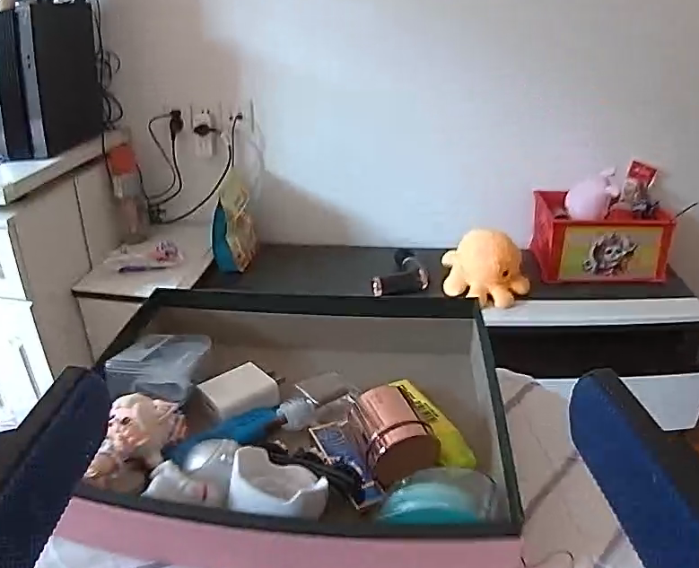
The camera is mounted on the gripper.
Would point x=113, y=156 be more than 2900 millimeters from the camera in this shot?
[1] Yes [2] No
2
Compute the depth of the low cabinet at x=598, y=321 in camera coordinates.
[1] 1091 millimeters [2] 2030 millimeters
1
How do the teal round case at x=432, y=501 and the white charger at x=239, y=390 compare, which is closer to the camera?
[1] the white charger [2] the teal round case
2
How much extra depth does the orange plush octopus at x=485, y=267 have over the rose-gold cylinder at x=400, y=433?
[1] 2266 millimeters [2] 832 millimeters [3] 1373 millimeters
2
Determine the distance from point x=113, y=156 to the orange plush octopus at x=485, y=267.
[1] 4494 millimeters [2] 2078 millimeters [3] 961 millimeters
3
Does the red box at x=602, y=236 fall at a range of less than 900 millimeters from the camera?
[1] No [2] Yes
1
